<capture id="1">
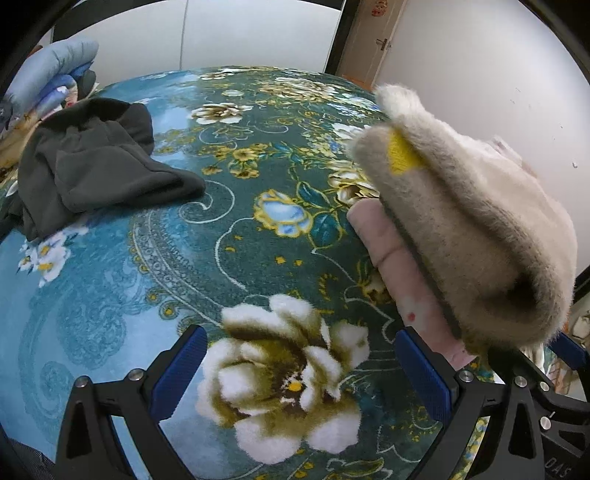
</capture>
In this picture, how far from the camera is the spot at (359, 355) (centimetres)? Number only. 20.1
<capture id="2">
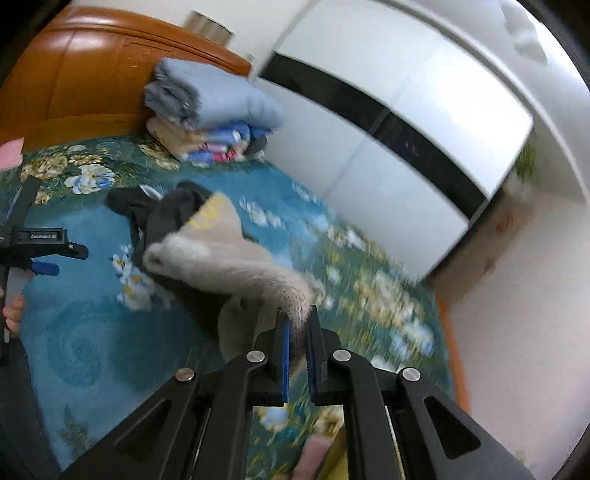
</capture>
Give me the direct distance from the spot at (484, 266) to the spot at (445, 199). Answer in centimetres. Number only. 167.1
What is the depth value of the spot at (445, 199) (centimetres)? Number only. 139.7
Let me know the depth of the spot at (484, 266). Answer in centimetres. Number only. 219.2
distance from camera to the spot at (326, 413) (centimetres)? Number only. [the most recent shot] 38.7
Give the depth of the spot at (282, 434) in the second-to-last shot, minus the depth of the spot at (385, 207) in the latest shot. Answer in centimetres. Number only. -142.2
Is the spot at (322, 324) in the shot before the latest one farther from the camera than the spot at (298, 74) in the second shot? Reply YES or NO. NO
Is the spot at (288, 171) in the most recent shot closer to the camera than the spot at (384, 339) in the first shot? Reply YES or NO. NO
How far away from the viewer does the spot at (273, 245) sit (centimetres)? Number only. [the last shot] 77.7
